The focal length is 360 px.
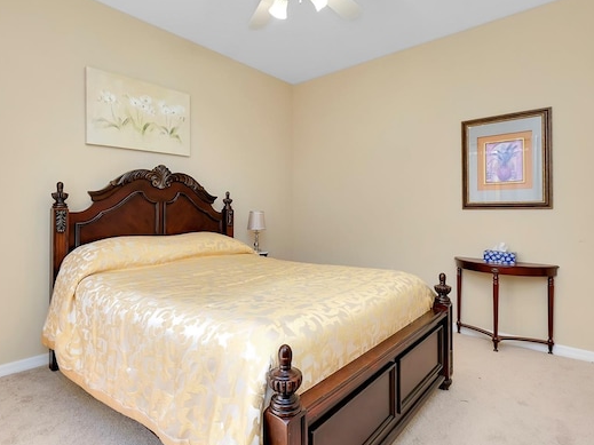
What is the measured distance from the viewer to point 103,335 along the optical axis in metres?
1.84

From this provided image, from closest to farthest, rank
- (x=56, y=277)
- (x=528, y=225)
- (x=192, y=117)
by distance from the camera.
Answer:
(x=56, y=277), (x=528, y=225), (x=192, y=117)

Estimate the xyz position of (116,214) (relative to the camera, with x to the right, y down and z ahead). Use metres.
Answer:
(-1.49, -0.07, 2.97)

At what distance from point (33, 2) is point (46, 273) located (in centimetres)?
201

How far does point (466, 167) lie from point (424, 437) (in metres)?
2.43

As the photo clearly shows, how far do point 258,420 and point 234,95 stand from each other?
364cm

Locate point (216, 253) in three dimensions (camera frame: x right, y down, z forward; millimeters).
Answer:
(-694, 266, 3113)

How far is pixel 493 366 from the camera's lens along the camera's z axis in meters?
2.70

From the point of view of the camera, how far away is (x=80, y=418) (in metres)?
2.00

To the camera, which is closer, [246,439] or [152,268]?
[246,439]

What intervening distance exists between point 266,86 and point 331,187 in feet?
4.89

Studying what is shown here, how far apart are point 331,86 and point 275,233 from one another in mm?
1953

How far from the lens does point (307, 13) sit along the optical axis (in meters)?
3.11

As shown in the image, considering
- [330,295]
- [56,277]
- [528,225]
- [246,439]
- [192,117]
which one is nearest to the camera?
[246,439]

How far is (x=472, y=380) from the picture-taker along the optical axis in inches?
97.3

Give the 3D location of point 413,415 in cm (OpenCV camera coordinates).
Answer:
(62, 103, 194)

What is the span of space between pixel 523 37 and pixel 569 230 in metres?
1.68

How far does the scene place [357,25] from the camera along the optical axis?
130 inches

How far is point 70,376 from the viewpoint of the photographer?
209 cm

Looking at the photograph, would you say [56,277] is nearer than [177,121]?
Yes

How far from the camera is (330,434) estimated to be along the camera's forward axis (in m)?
1.34

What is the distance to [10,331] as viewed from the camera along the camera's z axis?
2.58 m
